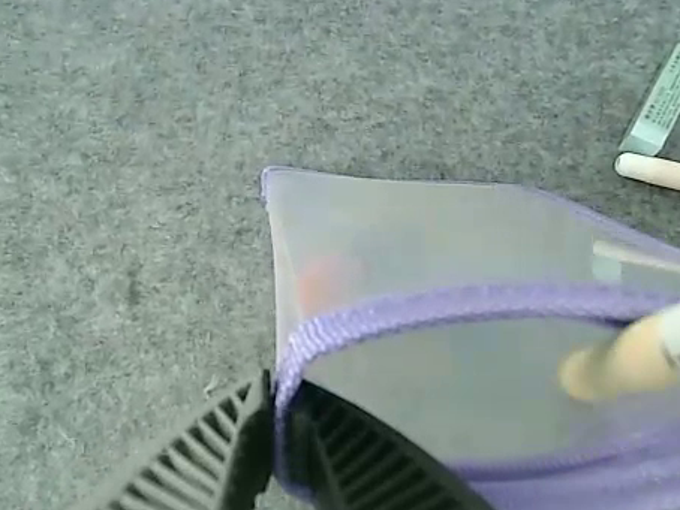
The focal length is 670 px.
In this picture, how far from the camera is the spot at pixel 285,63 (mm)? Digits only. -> 351
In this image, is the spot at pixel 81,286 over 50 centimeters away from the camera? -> No
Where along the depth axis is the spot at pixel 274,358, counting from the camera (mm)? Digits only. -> 292
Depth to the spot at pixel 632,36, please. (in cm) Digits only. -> 36.2
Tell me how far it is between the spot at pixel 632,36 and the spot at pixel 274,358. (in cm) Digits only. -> 25.0
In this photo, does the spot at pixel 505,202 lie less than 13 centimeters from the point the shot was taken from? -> No
